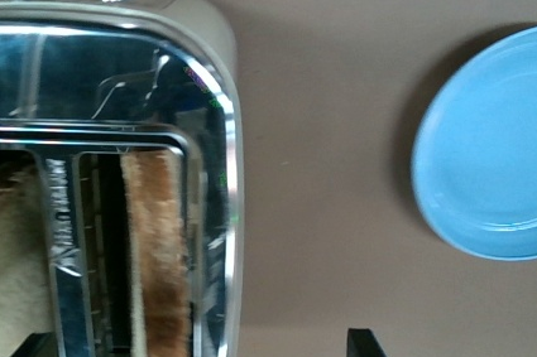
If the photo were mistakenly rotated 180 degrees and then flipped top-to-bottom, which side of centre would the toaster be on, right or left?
right
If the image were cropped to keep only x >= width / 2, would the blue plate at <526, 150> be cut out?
no
